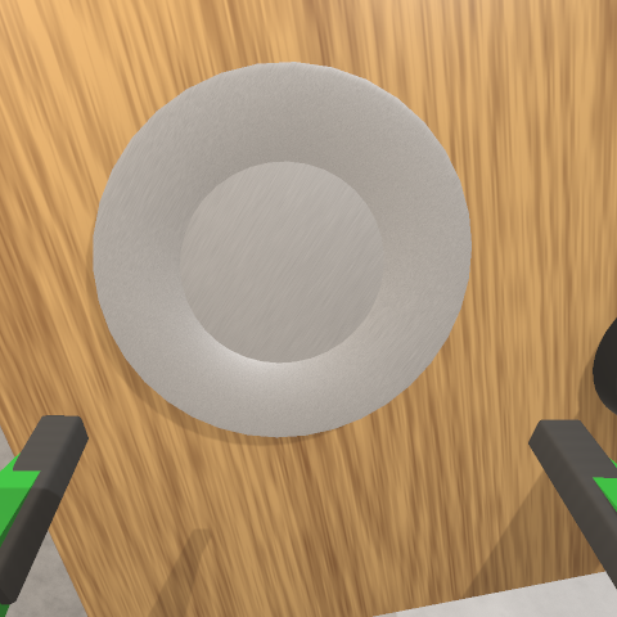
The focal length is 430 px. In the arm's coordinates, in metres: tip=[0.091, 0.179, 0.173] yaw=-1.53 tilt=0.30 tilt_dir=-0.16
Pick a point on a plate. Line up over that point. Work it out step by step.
Plate: at (282, 250)
Spot straight below the gripper: (270, 277)
Offset right in the image ≈ 0.007 m
Offset up in the image ≈ 0.015 m
Image right, in the arm's axes = (cos(yaw), sin(yaw)) = (cos(-1.53), sin(-1.53)) = (0.041, -0.999)
Image up, in the arm's axes = (-sin(yaw), cos(yaw)) = (0.999, 0.041)
Move = offset right × image right + offset up × image up = 0.007 × (0.041, -0.999) + 0.015 × (0.999, 0.041) = (0.015, -0.006) m
Goal = tip + move = (0.091, 0.179) + (0.015, -0.006) = (0.106, 0.173) m
Distance to move = √(0.015² + (-0.006)²) = 0.016 m
Lined up to begin with (within 0.02 m)? 0.016 < 0.02, so yes
